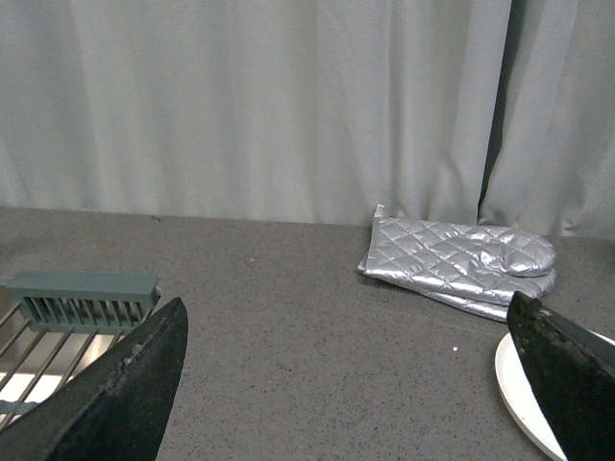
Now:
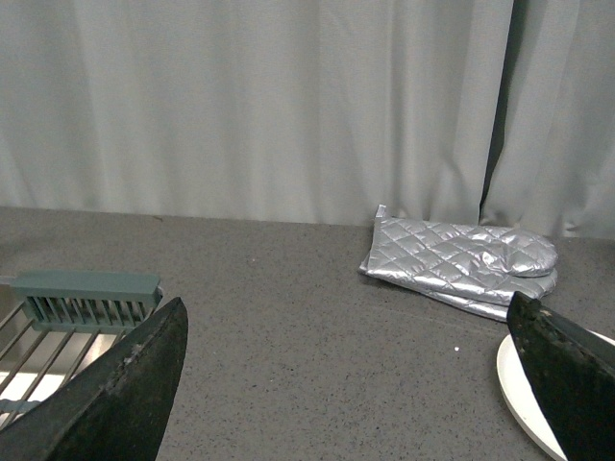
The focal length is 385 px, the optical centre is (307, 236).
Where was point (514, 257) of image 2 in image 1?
[512, 257]
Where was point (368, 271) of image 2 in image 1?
[366, 271]
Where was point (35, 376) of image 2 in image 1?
[32, 376]
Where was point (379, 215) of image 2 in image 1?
[377, 215]
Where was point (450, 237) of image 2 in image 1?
[448, 237]
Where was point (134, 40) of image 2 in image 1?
[131, 40]
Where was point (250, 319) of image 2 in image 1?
[248, 319]
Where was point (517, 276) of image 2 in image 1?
[515, 275]
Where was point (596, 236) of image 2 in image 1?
[594, 236]
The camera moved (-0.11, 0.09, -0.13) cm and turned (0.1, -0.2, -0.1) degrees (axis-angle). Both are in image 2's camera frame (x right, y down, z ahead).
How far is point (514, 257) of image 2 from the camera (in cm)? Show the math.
In image 1: (512, 257)
Lens distortion: small
Without the rotation = (512, 257) rotated by (-0.1, 0.2, 0.1) degrees = (514, 258)
Shift in y = 258 − 257 = 1 px, too small to triangulate
Estimated depth ≈ 53.1 cm
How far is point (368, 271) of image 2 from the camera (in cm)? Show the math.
In image 1: (366, 271)
Lens distortion: small
Without the rotation = (366, 271) rotated by (-0.1, 0.2, 0.1) degrees = (367, 272)
Shift in x = 367 − 368 = -1 px, too small to triangulate
Estimated depth ≈ 51.1 cm
